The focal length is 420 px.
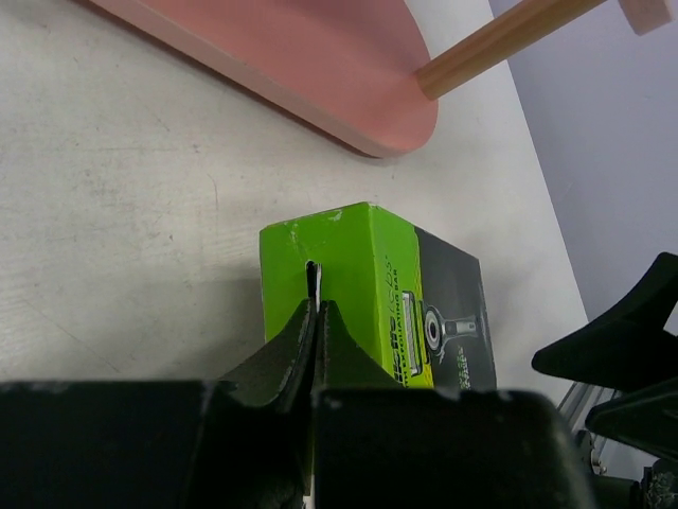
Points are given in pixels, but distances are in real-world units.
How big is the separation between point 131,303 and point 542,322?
1.538ft

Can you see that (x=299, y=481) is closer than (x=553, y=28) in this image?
Yes

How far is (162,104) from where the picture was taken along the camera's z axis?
216 mm

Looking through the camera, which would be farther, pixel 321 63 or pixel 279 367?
pixel 321 63

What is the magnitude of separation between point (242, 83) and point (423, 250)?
0.465ft

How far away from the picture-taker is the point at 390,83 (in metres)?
0.322

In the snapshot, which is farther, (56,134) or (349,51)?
(349,51)

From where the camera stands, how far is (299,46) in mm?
257

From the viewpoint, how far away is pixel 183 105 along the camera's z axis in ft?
0.739

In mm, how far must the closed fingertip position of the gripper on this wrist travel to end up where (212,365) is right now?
86

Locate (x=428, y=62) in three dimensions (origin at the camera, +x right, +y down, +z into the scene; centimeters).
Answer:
(8.3, -17.8, 37.5)

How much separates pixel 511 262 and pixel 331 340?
426mm

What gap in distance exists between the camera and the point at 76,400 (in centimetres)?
3.3

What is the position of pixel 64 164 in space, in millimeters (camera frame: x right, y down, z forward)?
(-118, -41, 178)

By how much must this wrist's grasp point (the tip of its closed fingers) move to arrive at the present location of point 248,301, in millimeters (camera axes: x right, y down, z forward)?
(-43, 6, 77)

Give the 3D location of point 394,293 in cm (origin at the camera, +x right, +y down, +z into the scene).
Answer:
(2.2, 1.3, 15.7)

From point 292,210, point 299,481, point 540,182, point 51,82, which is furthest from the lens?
point 540,182

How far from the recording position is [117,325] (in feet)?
0.587

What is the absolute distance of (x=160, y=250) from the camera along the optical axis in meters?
0.199

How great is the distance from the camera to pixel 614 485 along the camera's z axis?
0.404 meters

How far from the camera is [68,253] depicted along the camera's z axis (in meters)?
0.172

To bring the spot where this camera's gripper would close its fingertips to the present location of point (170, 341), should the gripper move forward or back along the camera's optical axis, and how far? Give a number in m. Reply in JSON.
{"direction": "forward", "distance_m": 0.044}

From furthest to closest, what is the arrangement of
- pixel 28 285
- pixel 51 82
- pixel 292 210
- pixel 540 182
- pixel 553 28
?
pixel 540 182 → pixel 553 28 → pixel 292 210 → pixel 51 82 → pixel 28 285

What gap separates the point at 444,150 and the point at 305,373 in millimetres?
381

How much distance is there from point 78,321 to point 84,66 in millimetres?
119

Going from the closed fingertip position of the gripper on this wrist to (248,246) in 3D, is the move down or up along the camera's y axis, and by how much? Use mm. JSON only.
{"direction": "up", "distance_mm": 24}

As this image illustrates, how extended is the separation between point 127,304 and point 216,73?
145mm
